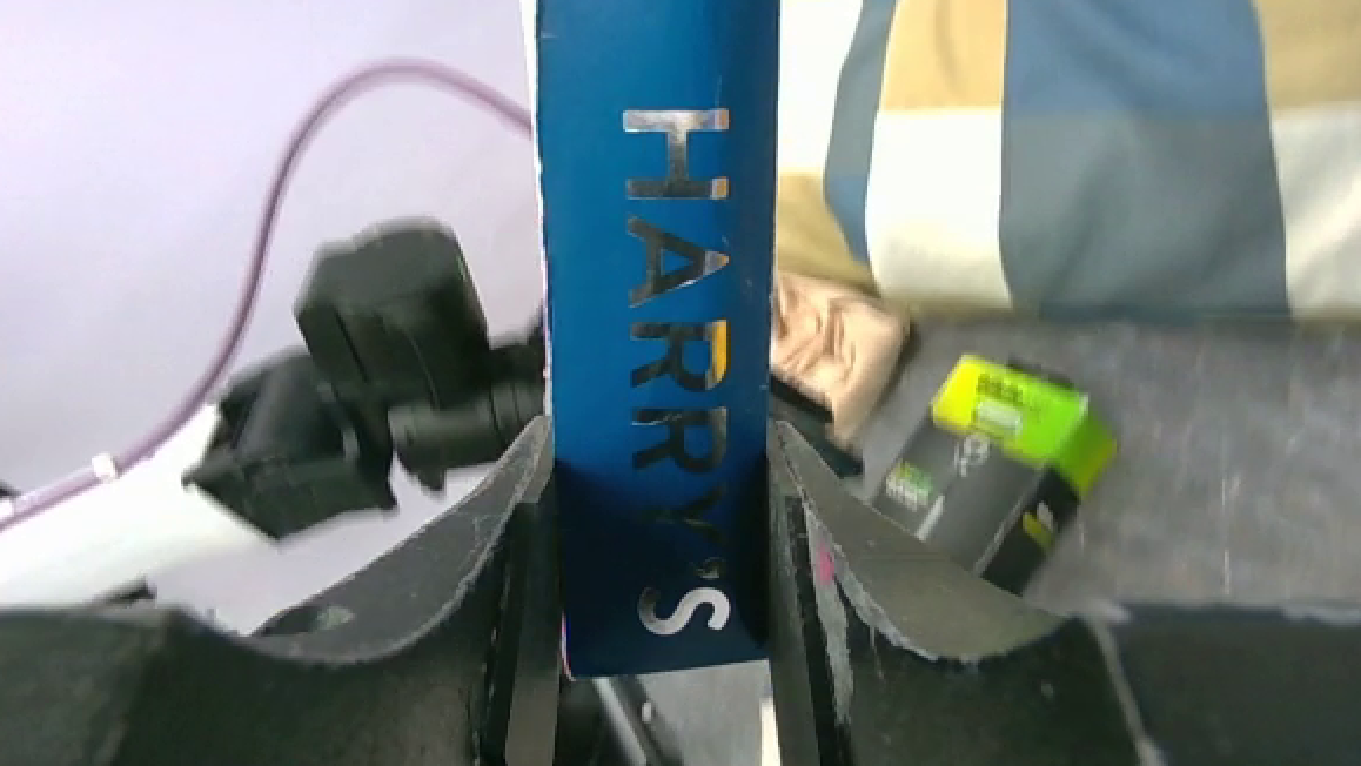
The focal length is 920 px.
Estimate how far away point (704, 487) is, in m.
0.123
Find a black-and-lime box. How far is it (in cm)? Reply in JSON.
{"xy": [995, 447], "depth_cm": 57.0}
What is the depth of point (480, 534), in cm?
9.4
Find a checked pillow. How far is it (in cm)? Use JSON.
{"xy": [1108, 99], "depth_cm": 53.6}
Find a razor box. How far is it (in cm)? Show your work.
Pixel: (649, 99)
Edges: (541, 211), (772, 211)
Apparent size = 772 − 541 = 231 px
True size ≈ 2.8 cm
Distance from the camera = focal length × true size / apparent size = 920 × 2.8 / 231 = 11.2 cm
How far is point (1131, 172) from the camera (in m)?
0.535
